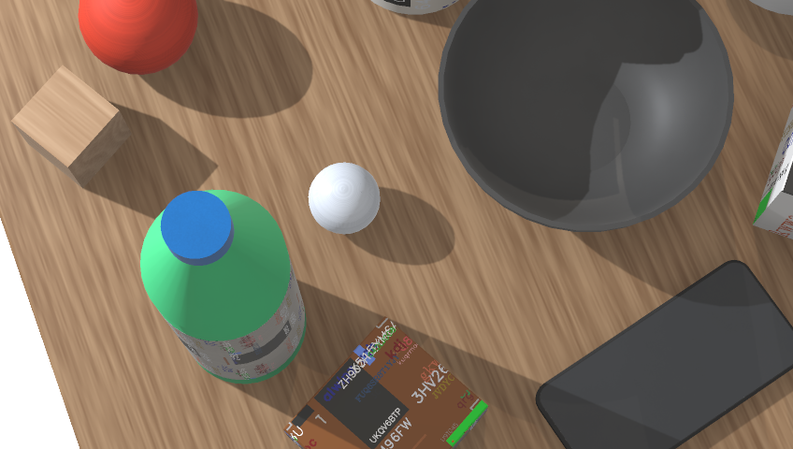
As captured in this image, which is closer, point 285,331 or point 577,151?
point 285,331

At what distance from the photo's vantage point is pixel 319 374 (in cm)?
88.4

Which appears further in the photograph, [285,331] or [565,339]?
[565,339]

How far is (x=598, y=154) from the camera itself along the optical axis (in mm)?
911

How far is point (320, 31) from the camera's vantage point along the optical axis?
3.068ft

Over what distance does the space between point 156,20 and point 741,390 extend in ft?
1.24

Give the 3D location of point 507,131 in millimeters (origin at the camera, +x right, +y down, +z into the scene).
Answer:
(63, -53, 913)

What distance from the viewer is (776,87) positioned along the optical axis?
92.5 centimetres

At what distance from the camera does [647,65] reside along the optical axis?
0.92 metres

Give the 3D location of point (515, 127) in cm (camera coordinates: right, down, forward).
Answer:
(6.8, -5.5, 91.5)

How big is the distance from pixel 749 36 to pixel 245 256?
37.2 centimetres

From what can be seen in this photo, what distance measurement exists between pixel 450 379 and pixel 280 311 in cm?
12.9

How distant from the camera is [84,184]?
91.0 cm

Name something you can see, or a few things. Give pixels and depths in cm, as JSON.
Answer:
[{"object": "bowl", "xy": [585, 106], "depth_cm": 91.9}, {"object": "box", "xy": [387, 400], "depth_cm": 85.3}]

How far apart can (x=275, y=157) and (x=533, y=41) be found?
0.16 meters

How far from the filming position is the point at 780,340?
0.88m

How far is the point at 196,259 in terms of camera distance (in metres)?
0.68

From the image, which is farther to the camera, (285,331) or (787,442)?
(787,442)
